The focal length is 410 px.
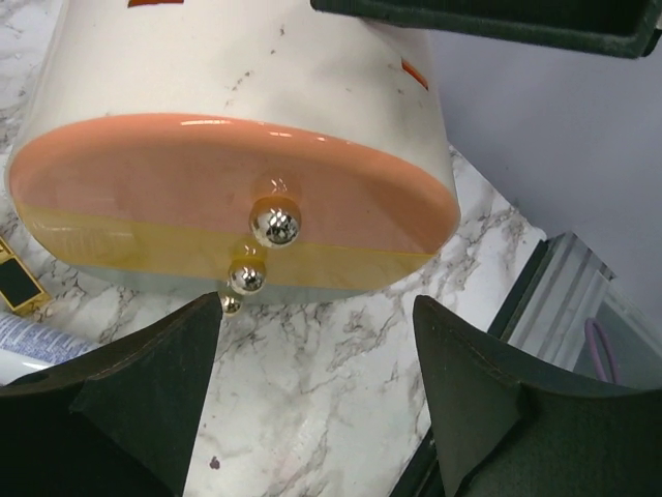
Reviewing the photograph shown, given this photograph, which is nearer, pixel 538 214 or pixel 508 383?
pixel 508 383

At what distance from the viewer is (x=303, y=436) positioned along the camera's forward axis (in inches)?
13.92

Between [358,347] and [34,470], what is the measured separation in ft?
1.143

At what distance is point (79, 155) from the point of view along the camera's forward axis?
144 millimetres

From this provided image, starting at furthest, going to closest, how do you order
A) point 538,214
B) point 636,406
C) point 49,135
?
1. point 538,214
2. point 49,135
3. point 636,406

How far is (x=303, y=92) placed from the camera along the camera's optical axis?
0.492ft

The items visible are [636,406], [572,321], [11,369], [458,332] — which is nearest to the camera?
[636,406]

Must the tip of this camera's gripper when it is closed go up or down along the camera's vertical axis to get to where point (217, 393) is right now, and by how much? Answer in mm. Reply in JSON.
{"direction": "down", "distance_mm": 99}

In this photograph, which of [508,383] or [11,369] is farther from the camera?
[11,369]

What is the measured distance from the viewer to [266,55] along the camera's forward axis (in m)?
0.151

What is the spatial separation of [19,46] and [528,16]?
0.458 m

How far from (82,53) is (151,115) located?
1.89 inches

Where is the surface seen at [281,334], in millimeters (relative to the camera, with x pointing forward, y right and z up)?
(375, -49, -75)

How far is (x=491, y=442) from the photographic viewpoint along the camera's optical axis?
3.03 inches

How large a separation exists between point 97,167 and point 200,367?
3.31 inches

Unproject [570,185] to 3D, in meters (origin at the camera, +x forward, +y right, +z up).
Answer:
(0.506, 0.297, 0.085)

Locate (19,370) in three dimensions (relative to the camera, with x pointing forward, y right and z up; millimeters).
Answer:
(264, -208, -77)

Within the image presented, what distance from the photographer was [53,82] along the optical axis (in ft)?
0.504

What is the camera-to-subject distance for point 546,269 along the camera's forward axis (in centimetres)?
52.8

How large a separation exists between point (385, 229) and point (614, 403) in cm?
16.4

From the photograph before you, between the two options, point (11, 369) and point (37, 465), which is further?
point (11, 369)

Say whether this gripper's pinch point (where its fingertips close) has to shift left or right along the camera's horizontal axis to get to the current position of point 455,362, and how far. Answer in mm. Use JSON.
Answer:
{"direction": "right", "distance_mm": 36}

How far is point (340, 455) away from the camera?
14.16 inches

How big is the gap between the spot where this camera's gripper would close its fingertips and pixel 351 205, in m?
0.053

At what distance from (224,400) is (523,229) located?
1.390 ft

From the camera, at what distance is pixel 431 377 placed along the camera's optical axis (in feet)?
0.407

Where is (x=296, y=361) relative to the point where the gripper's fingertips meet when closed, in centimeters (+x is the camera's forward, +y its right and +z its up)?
(22.3, -2.8, -8.0)
